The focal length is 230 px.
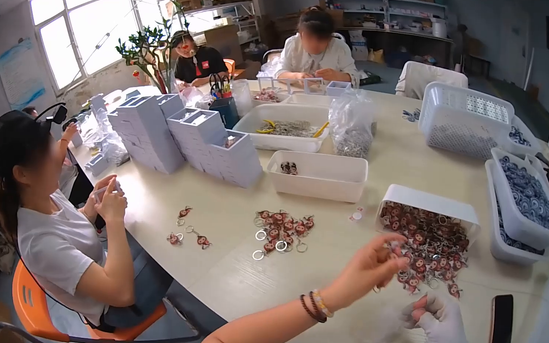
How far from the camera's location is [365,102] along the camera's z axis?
2.117 feet

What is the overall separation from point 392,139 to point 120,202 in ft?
2.880

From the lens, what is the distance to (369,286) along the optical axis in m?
0.263

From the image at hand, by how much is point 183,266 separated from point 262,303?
0.210 m

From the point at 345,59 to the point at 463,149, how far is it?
842 mm

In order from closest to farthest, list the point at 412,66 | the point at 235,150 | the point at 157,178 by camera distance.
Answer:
1. the point at 235,150
2. the point at 157,178
3. the point at 412,66

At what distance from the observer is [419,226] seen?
0.432 metres

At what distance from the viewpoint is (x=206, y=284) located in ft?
1.434

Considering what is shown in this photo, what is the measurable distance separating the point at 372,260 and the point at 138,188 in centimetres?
79.0

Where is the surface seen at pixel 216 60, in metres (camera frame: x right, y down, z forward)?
(-0.476, -0.927, 1.698)

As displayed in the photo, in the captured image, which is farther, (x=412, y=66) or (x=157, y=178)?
(x=412, y=66)

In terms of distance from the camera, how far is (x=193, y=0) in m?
2.483

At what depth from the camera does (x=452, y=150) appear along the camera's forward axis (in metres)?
0.632

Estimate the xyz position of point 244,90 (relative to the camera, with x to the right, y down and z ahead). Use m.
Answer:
(-0.115, -0.320, 0.860)

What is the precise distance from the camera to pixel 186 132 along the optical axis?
0.625 metres

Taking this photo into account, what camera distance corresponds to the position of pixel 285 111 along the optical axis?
2.890 ft

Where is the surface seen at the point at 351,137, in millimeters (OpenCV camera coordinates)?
(237, -103, 667)

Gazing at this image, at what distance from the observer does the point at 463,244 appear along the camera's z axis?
0.361 meters

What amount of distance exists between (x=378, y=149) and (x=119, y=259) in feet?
2.586

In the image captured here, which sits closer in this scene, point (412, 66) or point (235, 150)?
point (235, 150)

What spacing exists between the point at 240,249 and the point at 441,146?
72.5 cm

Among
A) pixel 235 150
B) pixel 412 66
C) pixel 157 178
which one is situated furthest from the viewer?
pixel 412 66
